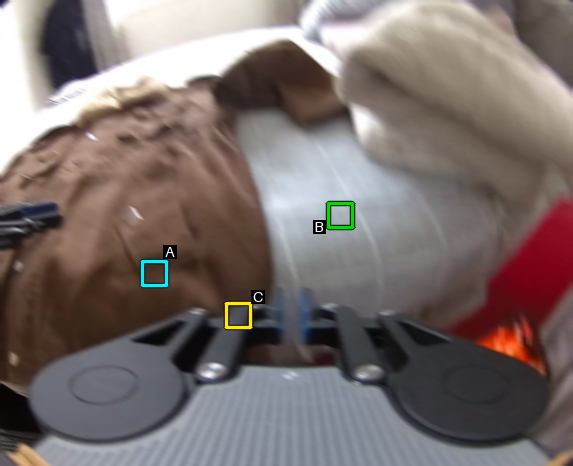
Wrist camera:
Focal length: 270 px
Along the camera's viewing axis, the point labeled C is 8.6 centimetres out.
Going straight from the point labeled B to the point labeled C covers 15.9 centimetres.
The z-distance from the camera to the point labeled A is 17.8 centimetres.
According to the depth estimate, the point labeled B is 22.7 centimetres from the camera.
